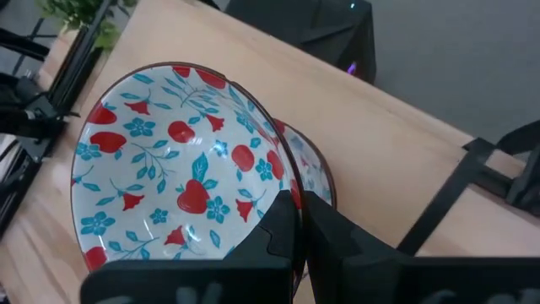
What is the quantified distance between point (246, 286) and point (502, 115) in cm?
126.7

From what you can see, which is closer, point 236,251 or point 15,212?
point 236,251

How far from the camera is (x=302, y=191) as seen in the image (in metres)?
0.095

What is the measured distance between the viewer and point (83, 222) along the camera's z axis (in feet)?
0.456

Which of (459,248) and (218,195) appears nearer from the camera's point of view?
(218,195)

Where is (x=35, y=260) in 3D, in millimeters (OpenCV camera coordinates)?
(-514, 232, 593)

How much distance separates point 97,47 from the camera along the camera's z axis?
590 mm

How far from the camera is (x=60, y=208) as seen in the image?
585 millimetres

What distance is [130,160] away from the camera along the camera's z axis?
150mm

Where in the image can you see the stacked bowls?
(314, 169)

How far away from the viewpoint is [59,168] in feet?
1.984

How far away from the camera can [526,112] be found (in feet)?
3.124

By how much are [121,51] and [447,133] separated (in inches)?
14.88

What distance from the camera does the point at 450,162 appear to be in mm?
200

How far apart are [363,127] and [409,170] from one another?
4.9 cm

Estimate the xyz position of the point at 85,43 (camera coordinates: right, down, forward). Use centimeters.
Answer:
(-41.0, -24.4, 59.9)

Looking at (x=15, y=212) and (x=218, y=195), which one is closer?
(x=218, y=195)

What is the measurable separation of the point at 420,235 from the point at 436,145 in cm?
7.2
